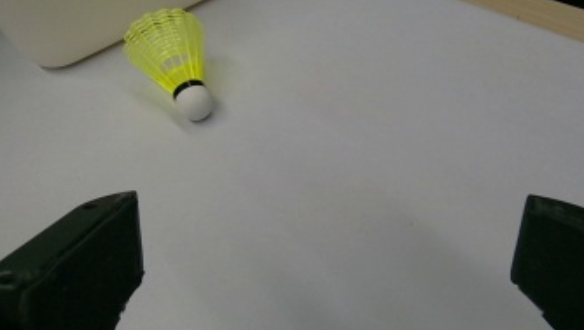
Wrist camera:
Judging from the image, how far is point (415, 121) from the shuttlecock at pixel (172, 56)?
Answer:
Looks like 18.4 centimeters.
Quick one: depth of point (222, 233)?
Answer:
The depth is 22.7 centimeters.
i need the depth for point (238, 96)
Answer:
30.8 centimeters from the camera.
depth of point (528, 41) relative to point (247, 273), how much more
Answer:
Roughly 11.8 centimeters.
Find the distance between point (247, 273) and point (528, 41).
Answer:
30.6 centimeters or so.
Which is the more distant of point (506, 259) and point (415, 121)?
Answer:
point (415, 121)
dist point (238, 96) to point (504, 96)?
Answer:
approx 20.2 centimeters
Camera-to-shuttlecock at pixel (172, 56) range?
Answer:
The shuttlecock at pixel (172, 56) sits about 28.3 centimeters away.
